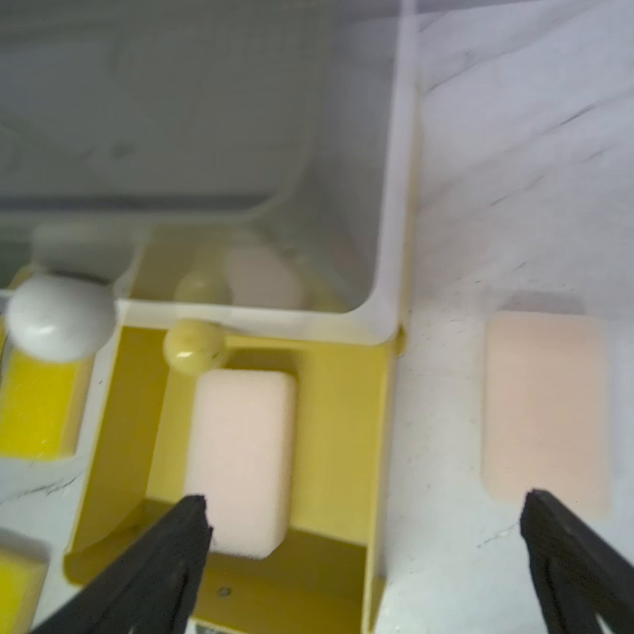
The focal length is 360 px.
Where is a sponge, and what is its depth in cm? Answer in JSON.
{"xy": [242, 415], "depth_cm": 25.0}
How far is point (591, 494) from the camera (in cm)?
22.6
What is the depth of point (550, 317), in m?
0.255
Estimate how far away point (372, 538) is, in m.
0.192
